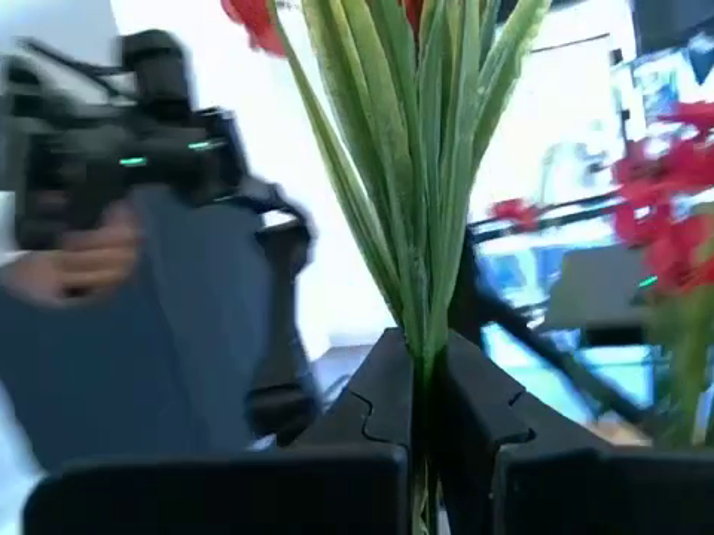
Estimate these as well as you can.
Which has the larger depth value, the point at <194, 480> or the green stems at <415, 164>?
Looks like the green stems at <415, 164>.

